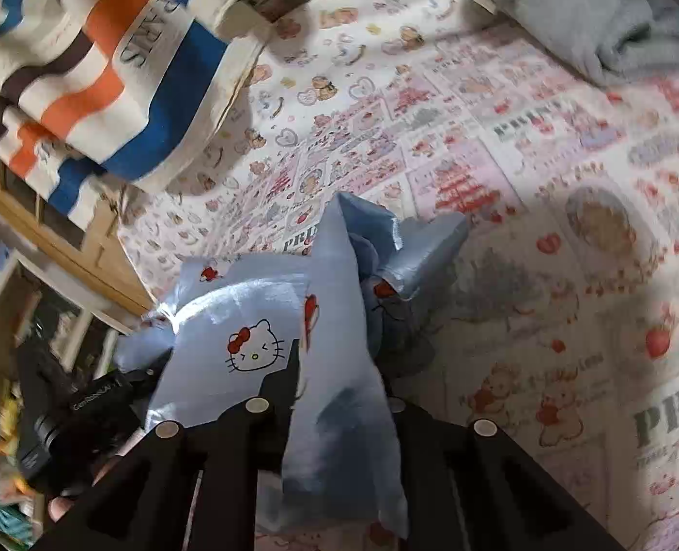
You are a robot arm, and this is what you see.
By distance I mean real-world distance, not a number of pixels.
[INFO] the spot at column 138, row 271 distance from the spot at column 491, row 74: 72.7 cm
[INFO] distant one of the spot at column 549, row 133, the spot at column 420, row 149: the spot at column 420, row 149
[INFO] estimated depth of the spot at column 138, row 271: 57.1 cm
